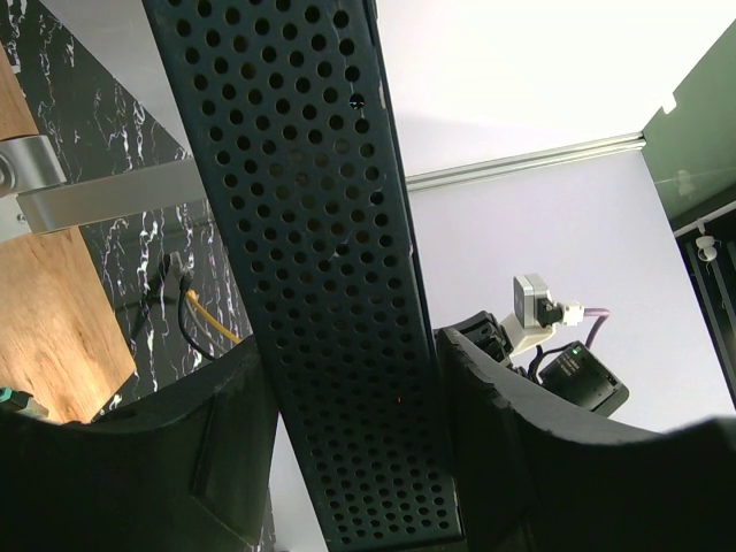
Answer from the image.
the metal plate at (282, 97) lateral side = Left.
